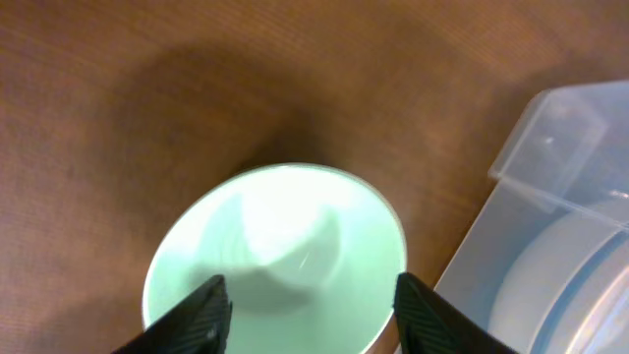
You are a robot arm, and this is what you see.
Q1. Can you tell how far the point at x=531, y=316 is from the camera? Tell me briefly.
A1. The camera is 19.5 centimeters from the point at x=531, y=316.

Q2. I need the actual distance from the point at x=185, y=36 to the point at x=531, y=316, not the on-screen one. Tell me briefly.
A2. Around 25.0 centimeters, point to point.

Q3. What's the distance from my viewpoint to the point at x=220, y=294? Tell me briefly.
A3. Somewhere near 8.8 centimeters.

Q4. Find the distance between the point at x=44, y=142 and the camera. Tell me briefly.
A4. The camera is 14.2 centimeters from the point at x=44, y=142.

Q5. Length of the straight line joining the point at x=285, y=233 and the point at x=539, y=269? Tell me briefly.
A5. Estimated: 16.9 centimeters.

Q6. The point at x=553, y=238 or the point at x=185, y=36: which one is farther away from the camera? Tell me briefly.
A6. It would be the point at x=553, y=238.

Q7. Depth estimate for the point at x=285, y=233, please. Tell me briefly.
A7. Around 18.4 centimeters.

